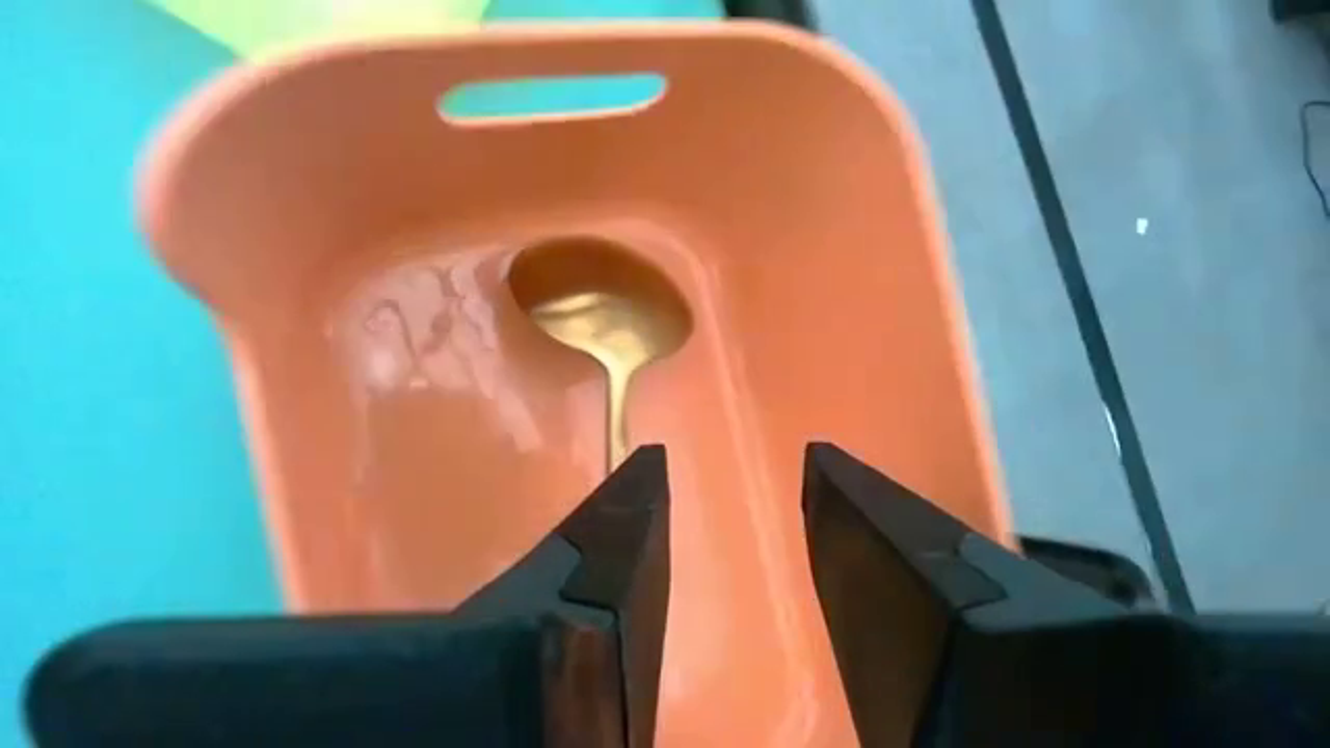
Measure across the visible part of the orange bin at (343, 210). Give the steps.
Actual size ≈ 14.0 cm
Opposite edges: (258, 470), (961, 312)
Apparent size = √((961 − 258)² + (470 − 312)²) = 721 px
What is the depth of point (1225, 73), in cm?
175.7
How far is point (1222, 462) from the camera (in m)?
1.602
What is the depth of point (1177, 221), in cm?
163.0
